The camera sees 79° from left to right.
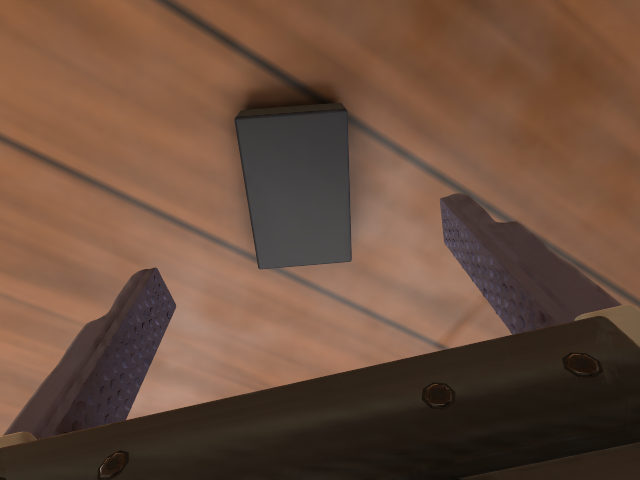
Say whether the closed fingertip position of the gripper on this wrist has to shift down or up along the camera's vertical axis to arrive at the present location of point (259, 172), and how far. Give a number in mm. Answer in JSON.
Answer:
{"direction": "up", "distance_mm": 50}

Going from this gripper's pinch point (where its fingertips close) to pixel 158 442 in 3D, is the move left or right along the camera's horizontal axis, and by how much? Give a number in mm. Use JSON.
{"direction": "left", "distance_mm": 18}

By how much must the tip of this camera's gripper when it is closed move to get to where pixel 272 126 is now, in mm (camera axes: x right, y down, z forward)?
(-22, -76, 87)

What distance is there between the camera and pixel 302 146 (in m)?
0.246

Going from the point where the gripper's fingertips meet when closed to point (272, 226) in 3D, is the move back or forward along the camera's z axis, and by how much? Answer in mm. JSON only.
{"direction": "forward", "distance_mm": 118}

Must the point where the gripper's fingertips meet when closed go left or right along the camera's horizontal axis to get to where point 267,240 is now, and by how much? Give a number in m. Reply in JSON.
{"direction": "left", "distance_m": 0.030}

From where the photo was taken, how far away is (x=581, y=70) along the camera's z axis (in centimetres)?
26.1

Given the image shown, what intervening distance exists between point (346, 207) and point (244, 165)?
0.242ft

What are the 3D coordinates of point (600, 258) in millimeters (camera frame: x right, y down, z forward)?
(241, 16, 333)

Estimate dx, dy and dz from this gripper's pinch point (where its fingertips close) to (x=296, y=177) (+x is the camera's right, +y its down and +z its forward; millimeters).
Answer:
(-8, -47, 103)

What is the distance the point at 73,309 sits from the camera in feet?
1.069

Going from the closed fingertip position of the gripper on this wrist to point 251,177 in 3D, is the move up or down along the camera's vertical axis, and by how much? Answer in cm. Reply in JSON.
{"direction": "up", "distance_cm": 4.7}

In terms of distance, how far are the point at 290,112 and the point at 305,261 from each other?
0.106 meters

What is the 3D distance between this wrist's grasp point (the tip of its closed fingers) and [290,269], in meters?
0.170

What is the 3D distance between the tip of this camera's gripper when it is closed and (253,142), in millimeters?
118

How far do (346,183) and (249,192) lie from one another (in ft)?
0.213

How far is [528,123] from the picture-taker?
27.6 cm

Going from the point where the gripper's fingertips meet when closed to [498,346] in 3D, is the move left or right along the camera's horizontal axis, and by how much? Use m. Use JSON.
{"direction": "right", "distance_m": 0.036}

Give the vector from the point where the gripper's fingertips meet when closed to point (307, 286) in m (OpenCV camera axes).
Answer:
(-0.003, 0.034, 0.176)

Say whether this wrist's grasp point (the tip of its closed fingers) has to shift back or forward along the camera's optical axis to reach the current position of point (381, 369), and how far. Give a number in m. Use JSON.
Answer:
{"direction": "back", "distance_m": 0.089}
